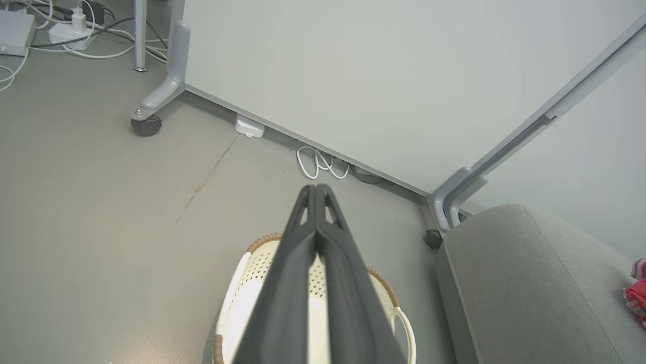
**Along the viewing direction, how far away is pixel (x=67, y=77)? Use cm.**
Approx. 63.8 centimetres

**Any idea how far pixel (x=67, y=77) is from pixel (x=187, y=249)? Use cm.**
Approx. 62.1 centimetres

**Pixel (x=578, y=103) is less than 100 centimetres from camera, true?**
Yes

